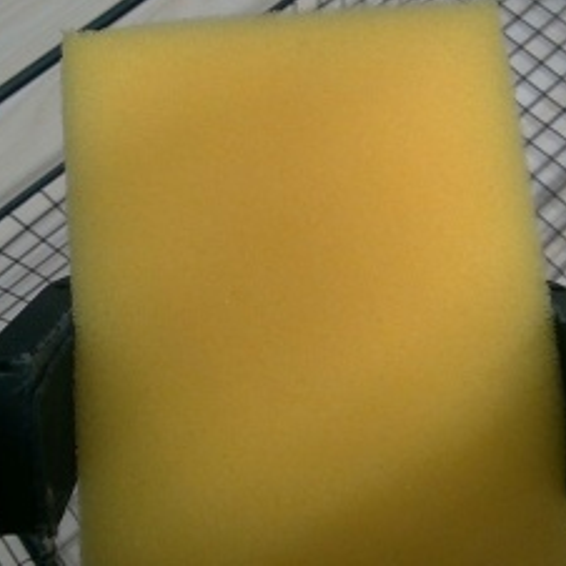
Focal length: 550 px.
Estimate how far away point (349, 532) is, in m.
0.068
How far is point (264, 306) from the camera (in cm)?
7.1
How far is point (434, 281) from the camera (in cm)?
7.2
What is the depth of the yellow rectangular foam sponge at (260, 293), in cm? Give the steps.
Actual size ≈ 6.3 cm
Opposite edges: (77, 301), (543, 283)
Size in the image = sqrt((543 - 77)^2 + (301 - 283)^2) = 466 px
Distance from the camera = focal length * actual size / size in the image = 550 * 6.3 / 466 = 7.4 cm
